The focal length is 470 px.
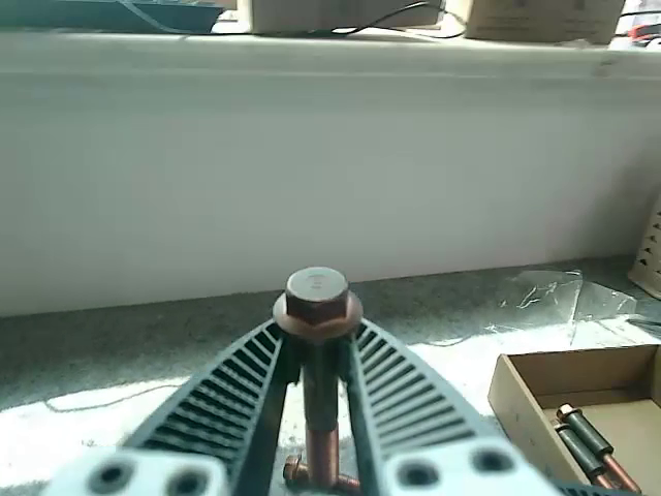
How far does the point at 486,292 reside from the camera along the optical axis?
56.5cm

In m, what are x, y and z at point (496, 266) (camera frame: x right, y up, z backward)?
(0.220, -0.026, -0.618)

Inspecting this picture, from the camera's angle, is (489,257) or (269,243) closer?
(269,243)

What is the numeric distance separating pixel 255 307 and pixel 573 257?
439 mm

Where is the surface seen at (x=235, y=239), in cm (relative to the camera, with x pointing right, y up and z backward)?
(-10.5, 0.8, -51.4)

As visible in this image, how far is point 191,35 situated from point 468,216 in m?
0.36

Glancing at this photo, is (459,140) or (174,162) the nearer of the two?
(174,162)

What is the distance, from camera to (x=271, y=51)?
403mm

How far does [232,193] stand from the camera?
0.49 meters

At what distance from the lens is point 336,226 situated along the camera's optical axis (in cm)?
53.6

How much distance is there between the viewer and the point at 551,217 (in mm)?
601

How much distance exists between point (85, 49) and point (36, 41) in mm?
35

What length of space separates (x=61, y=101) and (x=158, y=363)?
25.2 cm

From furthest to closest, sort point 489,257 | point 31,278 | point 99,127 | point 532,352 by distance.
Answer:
point 489,257 > point 31,278 > point 99,127 > point 532,352

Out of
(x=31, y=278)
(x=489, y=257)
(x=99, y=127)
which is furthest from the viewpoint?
(x=489, y=257)

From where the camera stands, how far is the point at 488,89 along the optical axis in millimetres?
497

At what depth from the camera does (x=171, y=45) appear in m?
0.39

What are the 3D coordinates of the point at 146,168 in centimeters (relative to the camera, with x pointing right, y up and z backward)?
(-18.1, 7.6, -45.9)

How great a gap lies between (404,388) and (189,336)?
0.41 metres

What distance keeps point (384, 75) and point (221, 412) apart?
1.321ft

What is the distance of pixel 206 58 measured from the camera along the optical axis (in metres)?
0.40

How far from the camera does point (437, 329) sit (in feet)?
1.64

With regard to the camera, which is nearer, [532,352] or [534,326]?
[532,352]
